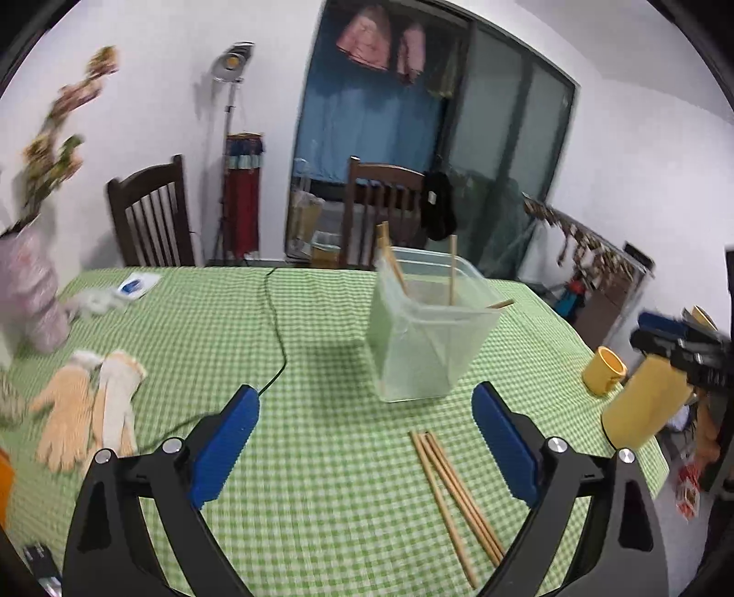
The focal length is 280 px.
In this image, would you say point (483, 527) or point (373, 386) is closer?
point (483, 527)

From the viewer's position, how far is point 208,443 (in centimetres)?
7.1

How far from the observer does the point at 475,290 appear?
0.390 meters

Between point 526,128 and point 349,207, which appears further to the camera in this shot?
point 526,128

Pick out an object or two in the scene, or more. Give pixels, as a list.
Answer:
- black cable [276,329]
- clear plastic tub [426,331]

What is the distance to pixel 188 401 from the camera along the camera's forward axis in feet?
1.038

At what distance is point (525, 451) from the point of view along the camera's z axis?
0.067 meters

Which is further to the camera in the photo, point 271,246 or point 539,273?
point 539,273

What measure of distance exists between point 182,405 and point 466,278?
45.2cm

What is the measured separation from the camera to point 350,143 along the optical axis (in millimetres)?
2701

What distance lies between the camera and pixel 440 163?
190.3cm

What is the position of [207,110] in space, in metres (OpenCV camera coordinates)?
(-0.874, -1.110, 1.098)

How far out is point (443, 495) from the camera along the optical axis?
282 millimetres

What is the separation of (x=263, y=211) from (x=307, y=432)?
1.731 metres

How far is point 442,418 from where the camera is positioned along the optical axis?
0.383m

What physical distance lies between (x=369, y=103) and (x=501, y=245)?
2034 mm

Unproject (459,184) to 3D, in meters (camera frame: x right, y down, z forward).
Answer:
(0.805, -1.043, 2.096)

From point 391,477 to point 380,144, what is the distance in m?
3.199
